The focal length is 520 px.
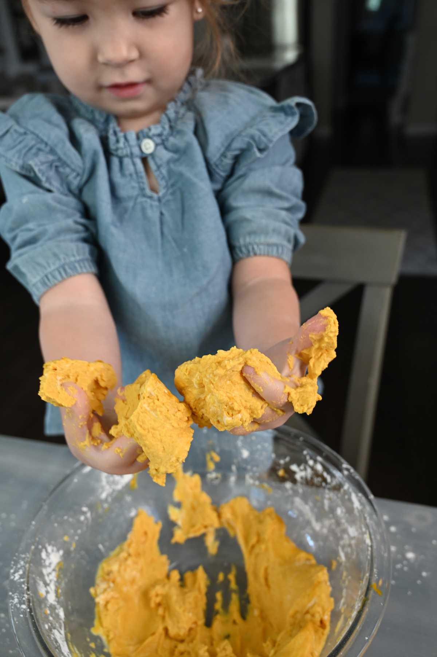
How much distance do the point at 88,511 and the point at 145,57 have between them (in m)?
0.46

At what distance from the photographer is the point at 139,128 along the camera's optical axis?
0.62 meters

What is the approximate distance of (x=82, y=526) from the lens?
54 cm

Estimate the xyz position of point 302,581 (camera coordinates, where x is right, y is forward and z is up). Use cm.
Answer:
(8, 48, -23)

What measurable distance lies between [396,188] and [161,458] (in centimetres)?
278

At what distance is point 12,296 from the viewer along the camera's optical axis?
82.2 inches

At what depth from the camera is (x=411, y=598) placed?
1.53 feet

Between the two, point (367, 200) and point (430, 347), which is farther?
point (367, 200)

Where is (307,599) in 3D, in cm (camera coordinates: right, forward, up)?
(8, 47, -24)

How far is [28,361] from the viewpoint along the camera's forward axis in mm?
1731

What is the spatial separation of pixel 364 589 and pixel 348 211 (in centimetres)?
243

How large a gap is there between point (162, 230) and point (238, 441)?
0.87ft

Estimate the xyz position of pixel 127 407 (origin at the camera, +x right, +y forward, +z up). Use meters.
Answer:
(-0.07, 0.41, -0.06)

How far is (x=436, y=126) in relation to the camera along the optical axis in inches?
139

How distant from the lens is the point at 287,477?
0.58 metres

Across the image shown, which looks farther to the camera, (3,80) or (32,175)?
(3,80)

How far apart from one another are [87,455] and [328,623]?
250 millimetres

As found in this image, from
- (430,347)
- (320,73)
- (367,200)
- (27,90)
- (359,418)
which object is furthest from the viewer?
(320,73)

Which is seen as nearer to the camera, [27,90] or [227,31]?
[227,31]

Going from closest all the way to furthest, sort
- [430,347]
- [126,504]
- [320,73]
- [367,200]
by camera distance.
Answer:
[126,504], [430,347], [367,200], [320,73]

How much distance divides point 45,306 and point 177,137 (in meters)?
0.25

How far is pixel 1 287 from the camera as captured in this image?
2.16 m

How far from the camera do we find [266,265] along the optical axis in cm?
61
